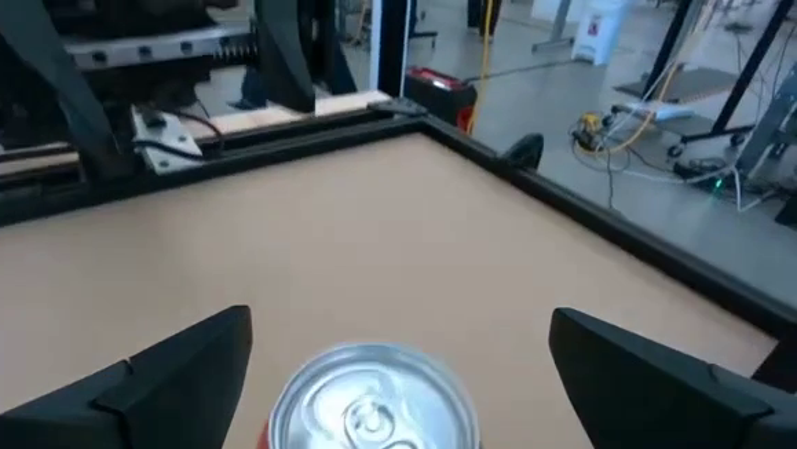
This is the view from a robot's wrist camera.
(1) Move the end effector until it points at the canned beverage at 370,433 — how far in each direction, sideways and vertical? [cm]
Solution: 0.9 to the left, then 2.3 down
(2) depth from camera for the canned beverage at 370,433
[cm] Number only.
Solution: 10.6
